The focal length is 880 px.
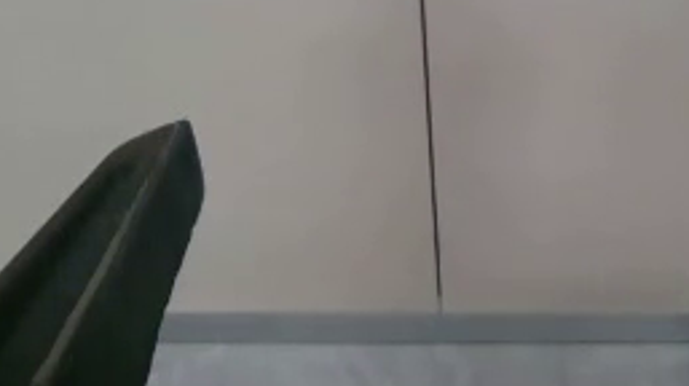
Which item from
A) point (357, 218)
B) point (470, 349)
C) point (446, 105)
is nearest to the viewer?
point (446, 105)

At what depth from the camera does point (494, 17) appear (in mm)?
575

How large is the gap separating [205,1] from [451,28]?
0.162 m

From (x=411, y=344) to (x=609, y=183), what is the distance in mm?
311

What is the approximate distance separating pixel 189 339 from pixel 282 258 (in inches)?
8.73

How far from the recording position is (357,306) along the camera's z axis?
0.787 meters

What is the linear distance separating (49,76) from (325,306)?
0.994ft

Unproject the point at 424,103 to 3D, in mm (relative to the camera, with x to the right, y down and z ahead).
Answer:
(58, -64, 628)

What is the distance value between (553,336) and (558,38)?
390 millimetres

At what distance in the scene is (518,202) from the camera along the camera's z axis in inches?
27.02

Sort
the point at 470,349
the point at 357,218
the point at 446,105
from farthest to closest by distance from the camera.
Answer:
the point at 470,349 > the point at 357,218 > the point at 446,105

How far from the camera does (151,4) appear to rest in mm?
590

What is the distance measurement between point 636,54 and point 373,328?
42.6 cm

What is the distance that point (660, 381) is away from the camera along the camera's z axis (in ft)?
2.720

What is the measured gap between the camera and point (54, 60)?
2.053 feet

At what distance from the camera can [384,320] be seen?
890mm

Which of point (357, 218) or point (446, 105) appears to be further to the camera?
point (357, 218)

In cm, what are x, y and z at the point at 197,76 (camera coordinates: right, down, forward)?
(-10.1, -8.1, 62.8)

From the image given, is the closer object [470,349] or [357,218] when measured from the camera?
[357,218]

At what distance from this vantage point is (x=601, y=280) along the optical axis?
29.22 inches

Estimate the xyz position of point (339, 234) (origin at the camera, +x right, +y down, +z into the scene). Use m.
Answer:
(-0.003, 0.034, 0.728)

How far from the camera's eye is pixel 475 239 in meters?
0.722
